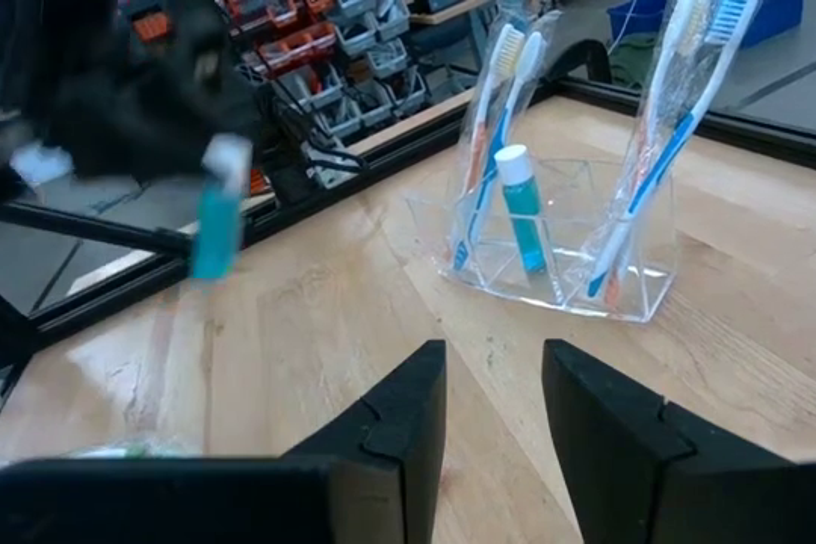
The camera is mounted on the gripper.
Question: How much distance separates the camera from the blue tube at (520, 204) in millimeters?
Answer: 327 mm

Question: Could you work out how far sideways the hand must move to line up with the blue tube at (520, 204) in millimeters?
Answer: 38 mm right

